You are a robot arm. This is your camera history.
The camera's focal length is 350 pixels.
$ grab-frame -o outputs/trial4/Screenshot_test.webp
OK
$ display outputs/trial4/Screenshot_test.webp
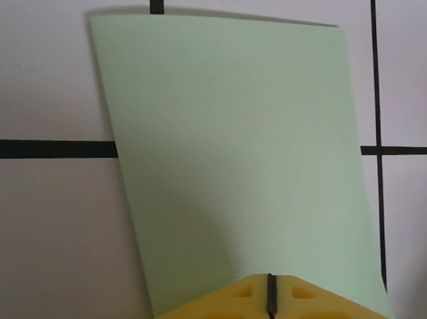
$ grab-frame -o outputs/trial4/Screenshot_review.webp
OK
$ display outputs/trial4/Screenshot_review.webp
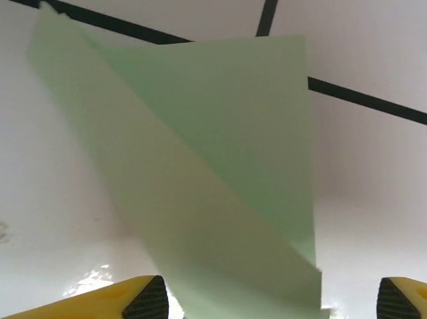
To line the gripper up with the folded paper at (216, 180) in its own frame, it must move 18 millimetres up.
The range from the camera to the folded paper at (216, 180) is 111 millimetres.
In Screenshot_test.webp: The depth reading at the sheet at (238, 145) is 109 millimetres.
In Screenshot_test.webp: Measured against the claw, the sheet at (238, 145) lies left.
